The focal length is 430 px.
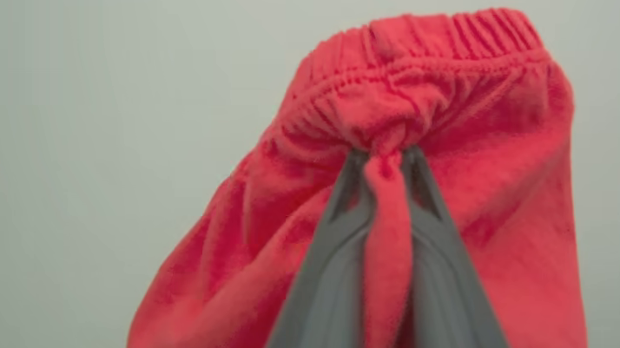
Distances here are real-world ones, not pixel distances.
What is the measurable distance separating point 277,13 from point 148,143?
0.704 feet

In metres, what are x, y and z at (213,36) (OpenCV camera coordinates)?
(-0.102, -0.148, 0.469)

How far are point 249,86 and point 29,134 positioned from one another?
0.895ft

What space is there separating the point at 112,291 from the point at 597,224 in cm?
61.0

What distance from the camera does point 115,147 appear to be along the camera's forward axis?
54.0 centimetres

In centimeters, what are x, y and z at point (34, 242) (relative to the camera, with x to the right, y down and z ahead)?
(-34.1, 8.4, 61.3)

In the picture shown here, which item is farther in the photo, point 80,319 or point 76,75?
point 80,319

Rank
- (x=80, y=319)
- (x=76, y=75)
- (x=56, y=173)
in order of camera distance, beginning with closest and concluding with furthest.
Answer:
(x=76, y=75), (x=56, y=173), (x=80, y=319)

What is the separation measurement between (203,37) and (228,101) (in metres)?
0.073

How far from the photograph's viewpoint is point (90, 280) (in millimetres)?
617

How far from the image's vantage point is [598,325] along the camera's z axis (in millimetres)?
494

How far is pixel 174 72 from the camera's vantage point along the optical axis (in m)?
0.492

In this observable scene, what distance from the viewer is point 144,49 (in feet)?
1.606

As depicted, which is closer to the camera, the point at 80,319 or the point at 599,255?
the point at 599,255

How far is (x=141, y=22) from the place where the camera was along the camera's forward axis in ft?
1.574

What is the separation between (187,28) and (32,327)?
0.477 metres

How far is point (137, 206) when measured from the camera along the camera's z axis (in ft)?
1.843

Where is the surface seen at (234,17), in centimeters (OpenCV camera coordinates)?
(-7.8, -16.5, 45.7)

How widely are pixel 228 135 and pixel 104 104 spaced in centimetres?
14.4

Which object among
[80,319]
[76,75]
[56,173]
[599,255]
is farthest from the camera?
[80,319]

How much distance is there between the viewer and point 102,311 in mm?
631

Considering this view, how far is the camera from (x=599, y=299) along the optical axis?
482mm
